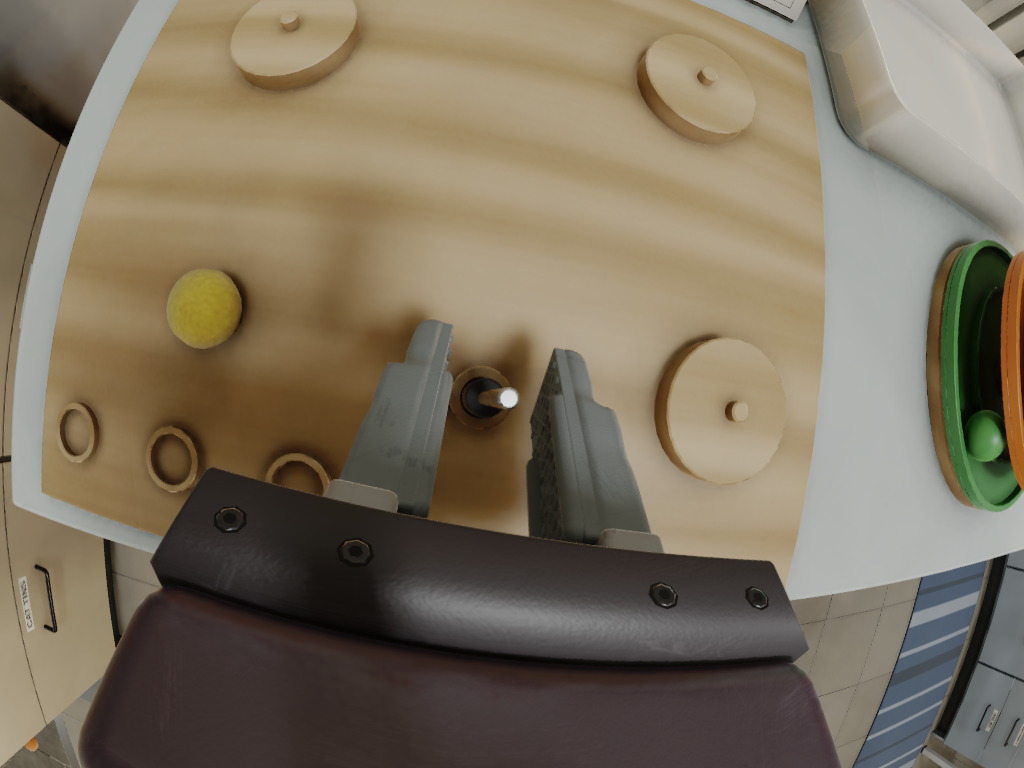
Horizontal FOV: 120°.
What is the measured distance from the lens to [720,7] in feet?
0.75

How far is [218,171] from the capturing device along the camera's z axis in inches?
7.02

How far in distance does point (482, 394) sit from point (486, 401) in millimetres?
16

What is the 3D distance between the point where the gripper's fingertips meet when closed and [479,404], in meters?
0.02

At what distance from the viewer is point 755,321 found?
0.21m

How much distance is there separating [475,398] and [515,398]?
5.9cm

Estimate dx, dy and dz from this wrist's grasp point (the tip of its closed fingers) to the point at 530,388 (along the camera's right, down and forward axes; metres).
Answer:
(0.013, 0.005, 0.042)

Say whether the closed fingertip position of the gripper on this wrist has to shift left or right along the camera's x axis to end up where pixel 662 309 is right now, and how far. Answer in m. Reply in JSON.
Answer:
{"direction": "right", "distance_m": 0.072}

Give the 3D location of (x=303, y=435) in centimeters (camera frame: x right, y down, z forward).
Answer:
(-8.3, 2.1, 18.2)

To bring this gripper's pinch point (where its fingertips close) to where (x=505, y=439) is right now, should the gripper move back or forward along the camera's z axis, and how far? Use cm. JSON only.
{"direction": "forward", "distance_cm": 4.0}

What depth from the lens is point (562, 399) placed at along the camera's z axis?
0.12 meters

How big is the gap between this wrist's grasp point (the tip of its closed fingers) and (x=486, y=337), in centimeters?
4.3

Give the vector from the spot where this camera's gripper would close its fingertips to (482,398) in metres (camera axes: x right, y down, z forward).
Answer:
(-0.003, 0.008, -0.004)

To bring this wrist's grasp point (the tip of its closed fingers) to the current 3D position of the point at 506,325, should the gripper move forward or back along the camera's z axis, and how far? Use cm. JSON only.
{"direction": "forward", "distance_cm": 4.2}

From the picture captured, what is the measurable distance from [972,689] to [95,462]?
279.6cm

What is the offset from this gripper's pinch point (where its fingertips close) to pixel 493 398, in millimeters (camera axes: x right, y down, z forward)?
(1, 7, -36)

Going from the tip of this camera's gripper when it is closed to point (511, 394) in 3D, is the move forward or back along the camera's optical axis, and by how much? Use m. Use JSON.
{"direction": "back", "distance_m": 0.045}

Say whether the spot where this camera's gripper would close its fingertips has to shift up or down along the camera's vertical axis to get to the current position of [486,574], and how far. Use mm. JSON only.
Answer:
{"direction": "down", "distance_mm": 28}

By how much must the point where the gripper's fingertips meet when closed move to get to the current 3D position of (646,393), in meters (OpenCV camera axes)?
(0.063, 0.007, 0.050)

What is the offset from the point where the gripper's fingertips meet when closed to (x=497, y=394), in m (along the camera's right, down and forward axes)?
(0.002, 0.006, -0.043)
